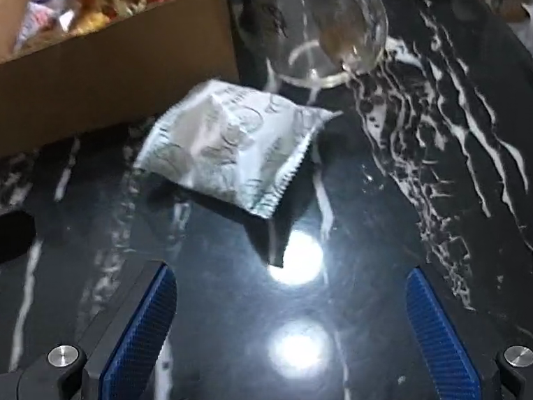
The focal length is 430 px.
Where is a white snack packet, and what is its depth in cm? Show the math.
Pixel: (236, 145)
Opposite edges: (214, 196), (256, 90)
Size in the image = √((256 - 214)² + (196 - 90)²) = 114 px
Actual size ≈ 6.4 cm
Depth = focal length × actual size / size in the image = 430 × 6.4 / 114 = 24.1 cm
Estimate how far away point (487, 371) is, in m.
0.072
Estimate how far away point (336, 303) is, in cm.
19.4
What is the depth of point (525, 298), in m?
0.177
